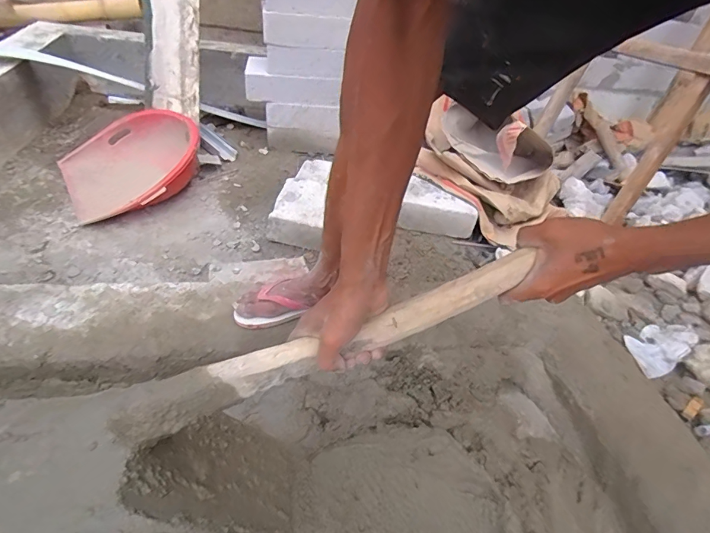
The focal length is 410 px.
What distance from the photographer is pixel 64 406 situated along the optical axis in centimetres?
72.8

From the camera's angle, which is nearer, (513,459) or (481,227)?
(513,459)

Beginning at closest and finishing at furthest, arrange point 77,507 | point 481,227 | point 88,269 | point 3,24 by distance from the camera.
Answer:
point 77,507, point 88,269, point 481,227, point 3,24

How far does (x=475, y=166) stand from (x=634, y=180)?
1.587ft

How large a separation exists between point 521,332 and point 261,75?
45.43 inches

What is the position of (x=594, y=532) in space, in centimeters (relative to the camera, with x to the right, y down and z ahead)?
(37.7, 41.8, 64.3)

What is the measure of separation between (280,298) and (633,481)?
2.228 ft

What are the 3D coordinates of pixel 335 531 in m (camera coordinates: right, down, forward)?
(-0.027, 0.362, 0.559)

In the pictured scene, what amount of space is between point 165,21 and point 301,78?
468 millimetres

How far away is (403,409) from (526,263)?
0.43 metres

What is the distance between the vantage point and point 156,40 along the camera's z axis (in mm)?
1340

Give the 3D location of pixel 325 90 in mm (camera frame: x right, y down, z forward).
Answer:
(-103, -627, 1457)

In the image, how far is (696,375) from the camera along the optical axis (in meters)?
0.90

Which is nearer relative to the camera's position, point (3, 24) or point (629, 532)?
point (629, 532)

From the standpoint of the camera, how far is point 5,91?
1.22m

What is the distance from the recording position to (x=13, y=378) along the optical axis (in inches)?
27.72

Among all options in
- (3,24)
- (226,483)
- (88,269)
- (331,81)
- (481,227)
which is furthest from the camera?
(3,24)

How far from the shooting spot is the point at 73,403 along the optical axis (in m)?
0.73

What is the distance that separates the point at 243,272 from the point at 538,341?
710 millimetres

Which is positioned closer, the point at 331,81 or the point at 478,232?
the point at 478,232

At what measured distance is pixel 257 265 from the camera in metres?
1.06

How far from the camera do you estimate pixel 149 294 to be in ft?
2.71

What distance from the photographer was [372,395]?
770 millimetres
